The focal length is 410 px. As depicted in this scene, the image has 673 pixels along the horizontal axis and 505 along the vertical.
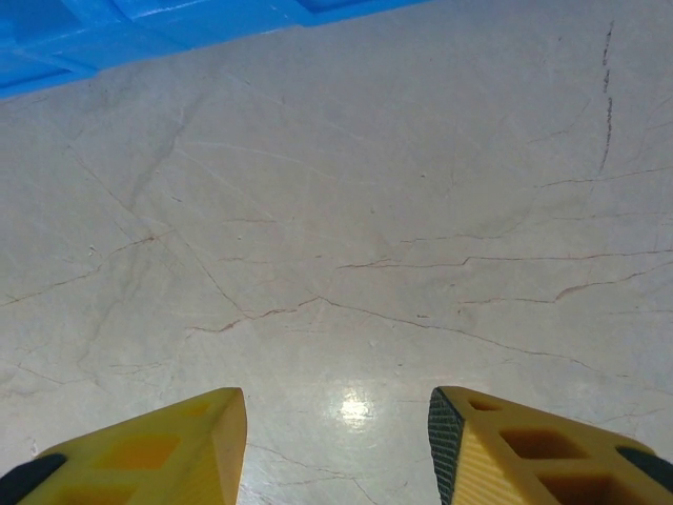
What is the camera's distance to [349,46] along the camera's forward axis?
150 millimetres

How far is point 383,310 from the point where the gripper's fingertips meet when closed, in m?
0.078

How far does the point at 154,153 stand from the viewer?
180 millimetres

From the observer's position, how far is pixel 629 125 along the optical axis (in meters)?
0.133

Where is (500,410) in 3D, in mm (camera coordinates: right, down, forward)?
(31, 29, 76)

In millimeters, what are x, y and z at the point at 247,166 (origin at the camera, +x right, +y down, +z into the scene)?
(-34, -36, 170)

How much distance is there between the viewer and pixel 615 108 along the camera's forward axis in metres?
0.133

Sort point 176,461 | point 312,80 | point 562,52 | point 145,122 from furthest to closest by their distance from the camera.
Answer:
point 145,122 → point 312,80 → point 562,52 → point 176,461

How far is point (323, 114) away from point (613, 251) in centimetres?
11.5

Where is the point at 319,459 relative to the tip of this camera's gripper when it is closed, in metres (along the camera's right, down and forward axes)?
(-0.007, 0.060, 0.097)

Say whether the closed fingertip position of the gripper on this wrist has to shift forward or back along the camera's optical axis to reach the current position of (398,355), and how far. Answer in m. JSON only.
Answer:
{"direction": "forward", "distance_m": 0.077}

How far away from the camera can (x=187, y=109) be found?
0.172m

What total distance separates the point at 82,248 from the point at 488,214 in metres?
0.186

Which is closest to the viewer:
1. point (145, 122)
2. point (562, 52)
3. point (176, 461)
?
point (176, 461)

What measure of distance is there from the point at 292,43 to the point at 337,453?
0.571 feet

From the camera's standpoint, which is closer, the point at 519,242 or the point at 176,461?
the point at 176,461

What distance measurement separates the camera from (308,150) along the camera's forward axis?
0.162 metres

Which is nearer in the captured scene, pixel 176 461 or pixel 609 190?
pixel 176 461

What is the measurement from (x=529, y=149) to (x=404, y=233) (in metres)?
0.052

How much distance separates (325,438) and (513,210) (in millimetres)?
126

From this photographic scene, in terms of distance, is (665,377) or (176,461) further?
(665,377)

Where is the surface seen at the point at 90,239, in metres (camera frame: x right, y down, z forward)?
(-0.116, -0.007, 0.198)

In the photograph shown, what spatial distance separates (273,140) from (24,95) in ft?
0.414

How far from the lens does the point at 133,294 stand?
0.198m

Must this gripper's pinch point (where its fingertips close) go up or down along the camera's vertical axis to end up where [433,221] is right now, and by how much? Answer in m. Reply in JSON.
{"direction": "up", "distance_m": 0.047}

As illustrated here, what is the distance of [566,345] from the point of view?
0.152 m

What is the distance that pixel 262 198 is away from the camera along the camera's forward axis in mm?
171
